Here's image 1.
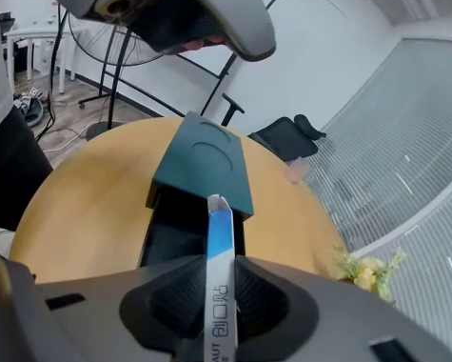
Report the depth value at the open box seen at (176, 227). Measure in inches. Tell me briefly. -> About 7.1 inches.
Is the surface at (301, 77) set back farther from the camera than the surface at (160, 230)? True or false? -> true
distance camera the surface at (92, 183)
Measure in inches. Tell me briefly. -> Around 6.3 inches.
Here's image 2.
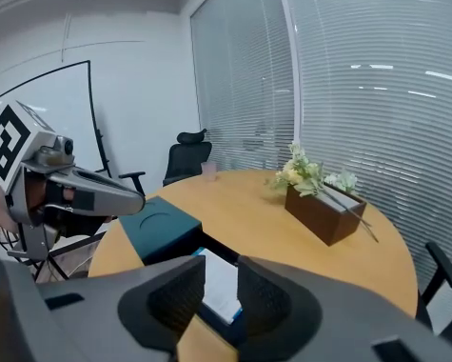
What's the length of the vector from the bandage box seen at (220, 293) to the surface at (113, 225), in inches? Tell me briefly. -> Roughly 17.0 inches.
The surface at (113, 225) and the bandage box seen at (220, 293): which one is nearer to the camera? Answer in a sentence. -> The bandage box seen at (220, 293) sits closer.
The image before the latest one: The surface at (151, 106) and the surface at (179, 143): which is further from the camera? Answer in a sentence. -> I'd go with the surface at (151, 106).
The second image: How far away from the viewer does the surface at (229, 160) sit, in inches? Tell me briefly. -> About 51.0 inches.
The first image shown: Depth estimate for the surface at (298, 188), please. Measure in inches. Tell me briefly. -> Approximately 23.1 inches.
